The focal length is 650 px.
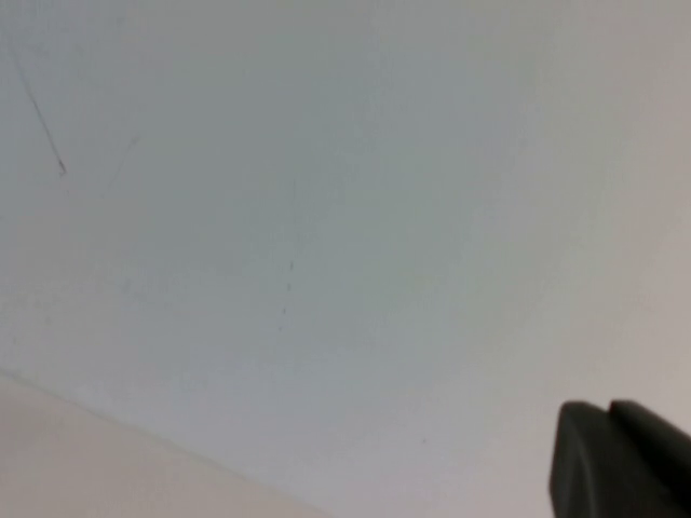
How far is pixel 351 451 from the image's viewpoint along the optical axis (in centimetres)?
58.0

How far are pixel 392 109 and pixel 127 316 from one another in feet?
0.88

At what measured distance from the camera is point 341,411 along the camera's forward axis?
560 millimetres

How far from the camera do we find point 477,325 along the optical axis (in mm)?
507

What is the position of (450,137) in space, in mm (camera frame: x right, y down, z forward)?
(72, -91, 438)

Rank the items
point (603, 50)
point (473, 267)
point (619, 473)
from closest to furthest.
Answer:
point (619, 473) → point (603, 50) → point (473, 267)

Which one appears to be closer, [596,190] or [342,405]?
[596,190]

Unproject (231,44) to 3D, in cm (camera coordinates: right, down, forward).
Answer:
(-7.2, -14.7, 42.4)

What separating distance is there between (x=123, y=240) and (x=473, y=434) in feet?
1.07

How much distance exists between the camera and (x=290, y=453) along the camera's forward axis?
1.917 ft

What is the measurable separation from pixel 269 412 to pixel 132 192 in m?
0.22

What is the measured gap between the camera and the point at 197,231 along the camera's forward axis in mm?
489

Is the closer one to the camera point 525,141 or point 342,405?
point 525,141

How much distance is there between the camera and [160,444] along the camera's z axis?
0.59 meters

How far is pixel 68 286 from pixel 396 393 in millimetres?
278

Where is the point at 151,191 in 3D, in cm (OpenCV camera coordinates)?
(-13.9, -5.9, 47.7)

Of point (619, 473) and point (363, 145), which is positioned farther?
point (363, 145)

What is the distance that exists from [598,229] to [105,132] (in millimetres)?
351

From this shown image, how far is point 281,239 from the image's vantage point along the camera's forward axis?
486 mm

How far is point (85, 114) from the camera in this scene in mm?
455

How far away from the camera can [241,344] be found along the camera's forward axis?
1.755 ft

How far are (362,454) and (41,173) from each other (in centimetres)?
34.7

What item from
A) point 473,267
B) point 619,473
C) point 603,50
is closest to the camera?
point 619,473
